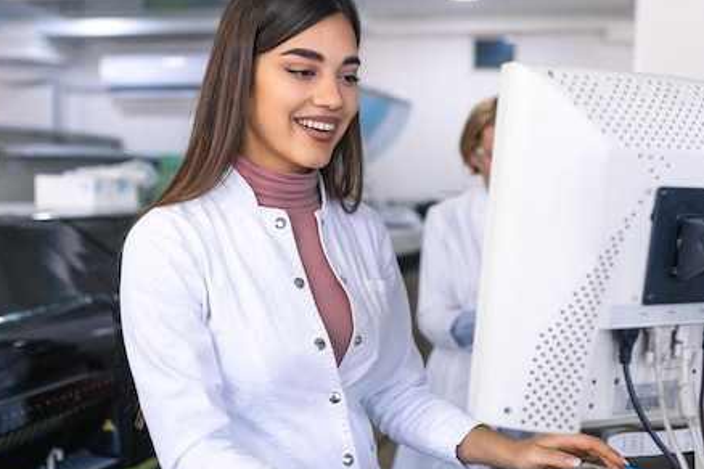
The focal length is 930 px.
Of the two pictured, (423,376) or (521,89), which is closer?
(521,89)

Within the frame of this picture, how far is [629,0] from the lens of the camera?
15.2 feet

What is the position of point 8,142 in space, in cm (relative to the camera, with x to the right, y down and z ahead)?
(-147, -40, 410)

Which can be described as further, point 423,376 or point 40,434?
point 40,434

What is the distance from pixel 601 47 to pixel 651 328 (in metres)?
4.63

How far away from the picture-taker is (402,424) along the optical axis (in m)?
1.40

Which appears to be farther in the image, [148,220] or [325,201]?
[325,201]

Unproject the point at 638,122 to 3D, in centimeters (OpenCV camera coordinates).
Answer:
(29, -11, 93)

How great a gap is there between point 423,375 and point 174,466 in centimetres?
48

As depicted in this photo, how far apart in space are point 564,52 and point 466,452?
4462mm

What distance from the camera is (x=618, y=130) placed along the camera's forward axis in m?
0.91

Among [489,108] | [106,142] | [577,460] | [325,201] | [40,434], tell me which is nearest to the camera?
[577,460]

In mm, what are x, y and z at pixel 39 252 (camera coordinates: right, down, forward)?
(-712, 43, 2166)

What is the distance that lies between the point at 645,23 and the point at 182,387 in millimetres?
2400

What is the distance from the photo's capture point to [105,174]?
298 cm

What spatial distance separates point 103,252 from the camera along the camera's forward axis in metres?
2.36

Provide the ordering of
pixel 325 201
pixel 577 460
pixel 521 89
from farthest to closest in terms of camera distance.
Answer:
pixel 325 201 > pixel 577 460 > pixel 521 89

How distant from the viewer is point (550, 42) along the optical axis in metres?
5.43

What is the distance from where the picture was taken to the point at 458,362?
8.37 ft

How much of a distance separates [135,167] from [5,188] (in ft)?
1.54

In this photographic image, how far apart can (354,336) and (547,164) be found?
53 cm

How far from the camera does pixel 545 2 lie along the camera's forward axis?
15.5ft

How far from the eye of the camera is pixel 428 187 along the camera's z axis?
18.8 feet
